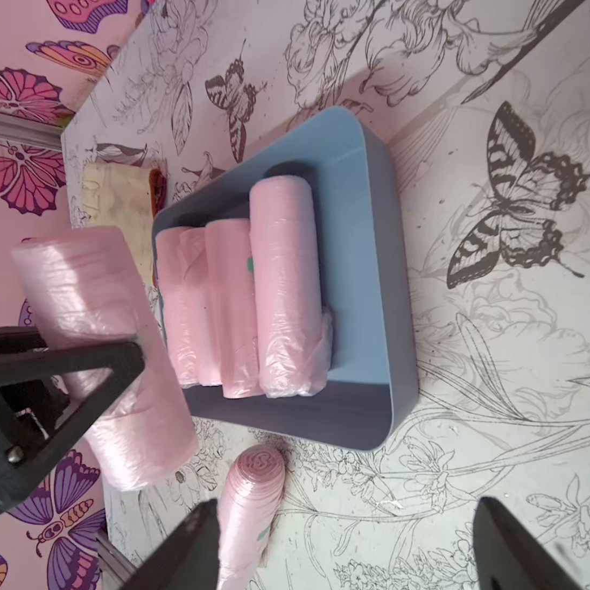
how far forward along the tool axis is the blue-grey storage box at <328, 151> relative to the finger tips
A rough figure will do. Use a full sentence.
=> Depth-wise, along the approach, the blue-grey storage box lies in front of the fingers by 0.20 meters.
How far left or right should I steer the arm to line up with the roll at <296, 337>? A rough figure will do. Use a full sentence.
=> Seen from the wrist camera, the roll at <296, 337> is offset from the fingertips by 0.04 meters left.
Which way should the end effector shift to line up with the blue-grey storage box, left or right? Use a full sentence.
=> With respect to the fingers, the blue-grey storage box is located on the left.
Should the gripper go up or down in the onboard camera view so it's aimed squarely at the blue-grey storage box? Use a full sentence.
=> Pointing the TCP at the blue-grey storage box means moving it in the image up.
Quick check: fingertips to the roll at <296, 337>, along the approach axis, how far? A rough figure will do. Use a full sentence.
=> The roll at <296, 337> lies ahead of the gripper tips, along the gripper axis, by 0.15 meters.
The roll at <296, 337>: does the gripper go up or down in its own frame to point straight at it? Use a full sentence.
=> In the gripper frame, pointing straight at the roll at <296, 337> requires the gripper to move down.
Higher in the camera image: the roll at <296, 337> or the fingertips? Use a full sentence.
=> The roll at <296, 337> is higher in the camera image.
